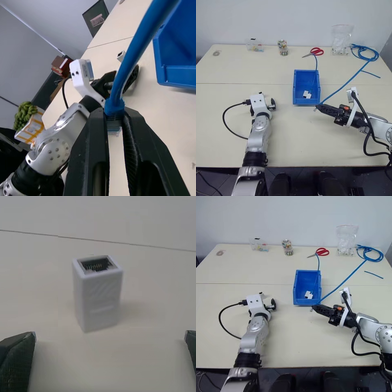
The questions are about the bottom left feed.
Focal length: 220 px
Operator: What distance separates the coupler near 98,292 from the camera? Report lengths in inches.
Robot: About 4.2 inches from the camera.
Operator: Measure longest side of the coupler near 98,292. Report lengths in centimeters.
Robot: I make the coupler near 98,292 about 4.0 centimeters.
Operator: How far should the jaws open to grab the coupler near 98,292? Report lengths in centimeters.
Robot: roughly 2.4 centimeters
